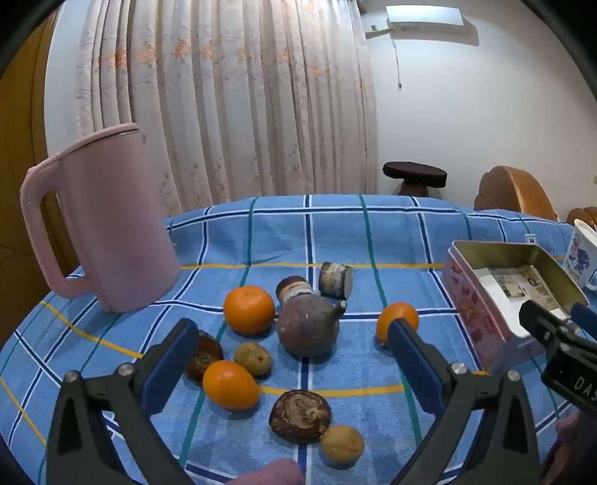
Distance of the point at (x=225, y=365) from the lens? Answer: Close to 138 millimetres.
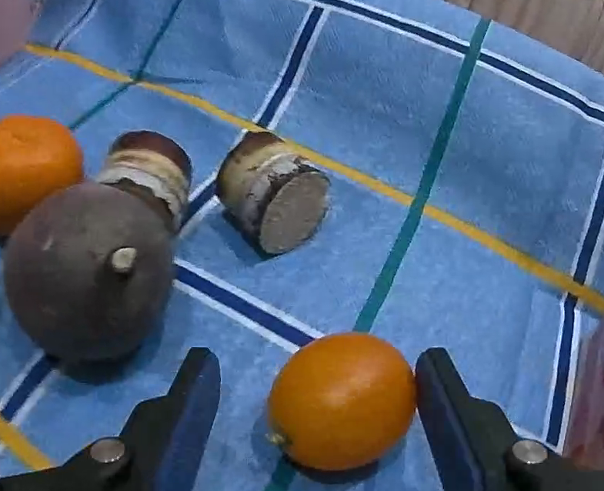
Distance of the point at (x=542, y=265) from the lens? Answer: Close to 183 millimetres.
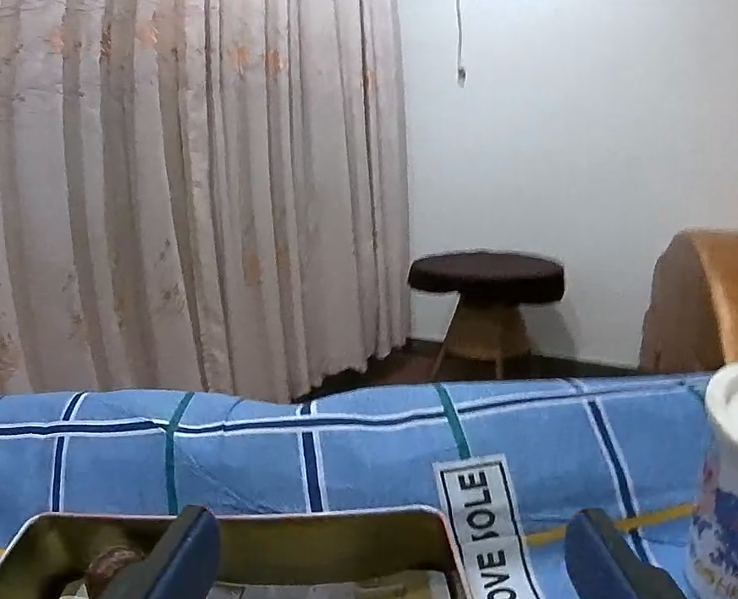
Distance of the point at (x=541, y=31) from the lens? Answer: Close to 2056 millimetres.
